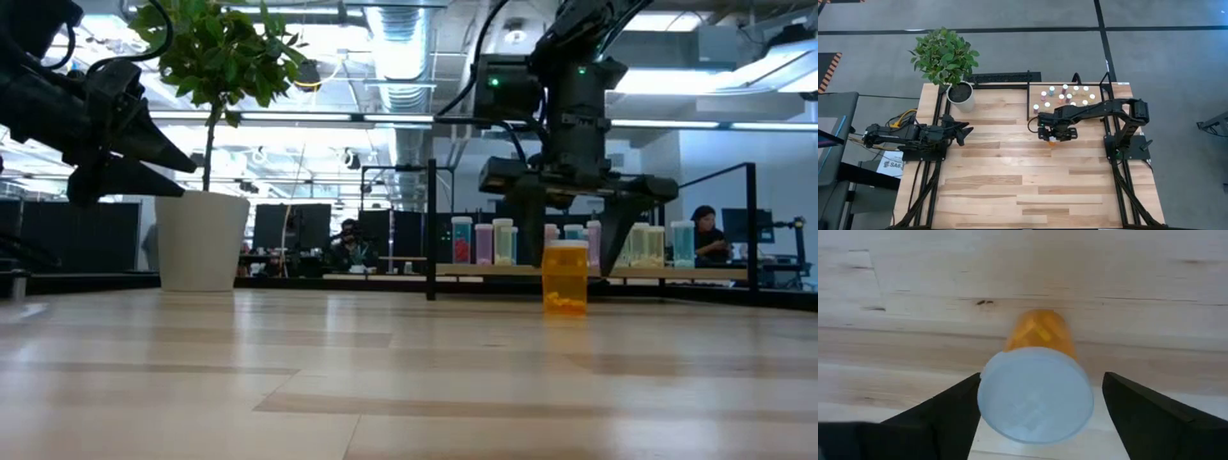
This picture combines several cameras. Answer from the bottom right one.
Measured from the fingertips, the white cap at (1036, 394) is 0.033 metres away.
